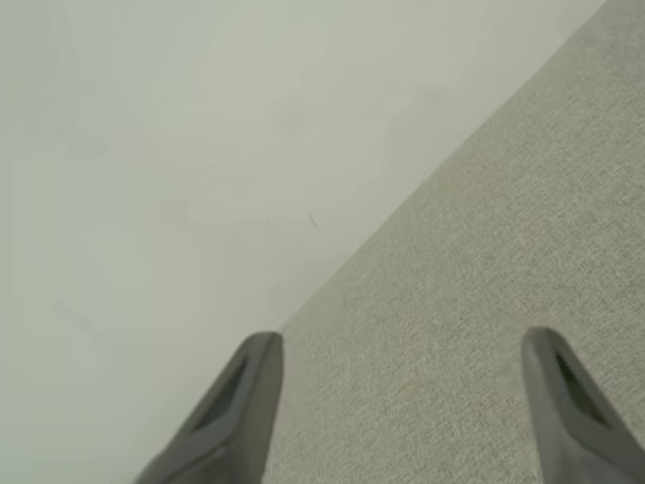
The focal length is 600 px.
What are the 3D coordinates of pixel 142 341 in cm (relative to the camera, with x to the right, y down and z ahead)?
(-21.6, 12.3, 75.8)

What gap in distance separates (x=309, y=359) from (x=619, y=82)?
254 mm

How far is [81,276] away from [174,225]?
128mm

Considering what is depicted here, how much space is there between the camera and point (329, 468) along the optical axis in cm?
29.7

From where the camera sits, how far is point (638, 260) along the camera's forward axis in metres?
0.218

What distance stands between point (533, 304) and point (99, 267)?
58.2cm

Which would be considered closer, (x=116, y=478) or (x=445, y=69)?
(x=445, y=69)

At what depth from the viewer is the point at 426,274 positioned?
346 mm

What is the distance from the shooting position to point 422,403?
268mm

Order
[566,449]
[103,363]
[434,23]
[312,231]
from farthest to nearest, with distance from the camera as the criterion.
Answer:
1. [103,363]
2. [312,231]
3. [434,23]
4. [566,449]

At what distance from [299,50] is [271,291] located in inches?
10.48

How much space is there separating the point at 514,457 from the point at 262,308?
547 mm

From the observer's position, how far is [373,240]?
0.477 metres

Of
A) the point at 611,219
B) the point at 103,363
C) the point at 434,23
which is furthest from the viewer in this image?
the point at 103,363

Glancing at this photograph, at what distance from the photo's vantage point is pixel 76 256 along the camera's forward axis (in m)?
0.717

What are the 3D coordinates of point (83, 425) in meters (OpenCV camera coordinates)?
(-0.312, 0.243, 0.812)

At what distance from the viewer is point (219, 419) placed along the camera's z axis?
90mm

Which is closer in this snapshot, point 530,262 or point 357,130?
point 530,262

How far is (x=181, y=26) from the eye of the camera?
0.623 meters

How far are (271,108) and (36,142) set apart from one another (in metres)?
0.240

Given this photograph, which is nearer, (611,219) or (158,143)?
(611,219)

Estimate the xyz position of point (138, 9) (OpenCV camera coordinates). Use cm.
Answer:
(-16.5, -21.2, 61.9)

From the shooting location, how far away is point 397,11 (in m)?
0.606
